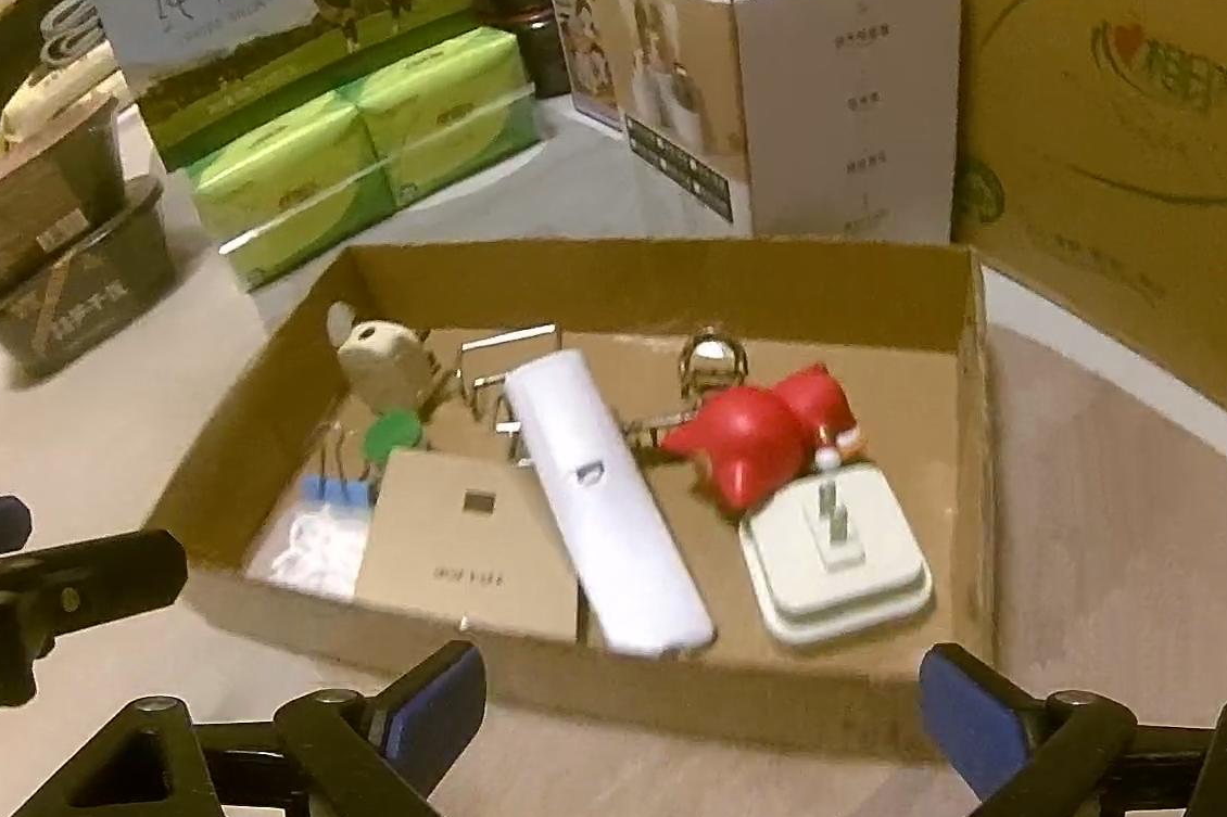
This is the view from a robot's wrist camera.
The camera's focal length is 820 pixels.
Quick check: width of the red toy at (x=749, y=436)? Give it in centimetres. 4.0 cm
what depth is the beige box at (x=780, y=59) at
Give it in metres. 0.306 m
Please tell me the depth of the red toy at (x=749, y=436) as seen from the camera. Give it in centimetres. 30.0 cm
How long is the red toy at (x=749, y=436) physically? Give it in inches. 2.5 in
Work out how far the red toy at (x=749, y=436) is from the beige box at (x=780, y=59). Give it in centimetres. 15.7 cm
